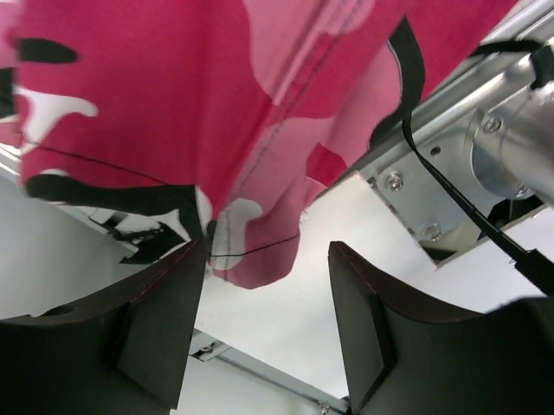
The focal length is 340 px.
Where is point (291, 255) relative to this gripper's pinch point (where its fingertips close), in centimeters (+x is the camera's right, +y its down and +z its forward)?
(1.4, 0.7, 5.2)

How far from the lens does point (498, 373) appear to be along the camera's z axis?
0.136 feet

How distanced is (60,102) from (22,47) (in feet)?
0.075

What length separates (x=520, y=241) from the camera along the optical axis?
0.268 metres

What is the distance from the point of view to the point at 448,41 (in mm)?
166

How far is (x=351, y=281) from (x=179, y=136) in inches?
4.51

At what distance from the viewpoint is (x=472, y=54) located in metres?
0.185

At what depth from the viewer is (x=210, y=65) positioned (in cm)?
15.2

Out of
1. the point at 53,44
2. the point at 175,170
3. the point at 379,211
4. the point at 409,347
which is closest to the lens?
the point at 409,347

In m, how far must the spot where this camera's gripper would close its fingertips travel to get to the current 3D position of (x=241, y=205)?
0.036

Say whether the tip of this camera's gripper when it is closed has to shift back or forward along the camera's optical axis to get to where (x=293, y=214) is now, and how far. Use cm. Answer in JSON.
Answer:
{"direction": "forward", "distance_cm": 4.3}

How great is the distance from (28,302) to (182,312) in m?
0.222

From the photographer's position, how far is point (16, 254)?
273 millimetres

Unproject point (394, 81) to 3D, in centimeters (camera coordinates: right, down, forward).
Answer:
(5.9, -6.8, 17.0)

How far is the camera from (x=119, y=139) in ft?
0.532

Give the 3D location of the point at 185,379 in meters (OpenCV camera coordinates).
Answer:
(-0.087, 0.156, 0.323)

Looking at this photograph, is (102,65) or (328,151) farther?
(328,151)

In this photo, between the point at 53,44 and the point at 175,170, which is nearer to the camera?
the point at 53,44

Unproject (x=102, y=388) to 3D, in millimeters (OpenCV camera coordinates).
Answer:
(-36, 36, 70)

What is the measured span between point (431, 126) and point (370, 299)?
152 millimetres

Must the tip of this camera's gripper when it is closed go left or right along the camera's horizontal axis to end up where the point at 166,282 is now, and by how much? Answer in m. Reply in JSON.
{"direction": "left", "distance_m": 0.028}

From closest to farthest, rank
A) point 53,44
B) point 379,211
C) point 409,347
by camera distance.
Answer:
point 409,347
point 53,44
point 379,211

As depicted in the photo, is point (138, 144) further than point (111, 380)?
Yes

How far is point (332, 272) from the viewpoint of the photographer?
0.483 feet

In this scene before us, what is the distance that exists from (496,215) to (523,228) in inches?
1.23

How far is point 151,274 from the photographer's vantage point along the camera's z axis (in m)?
0.105

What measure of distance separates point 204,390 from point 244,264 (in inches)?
8.44
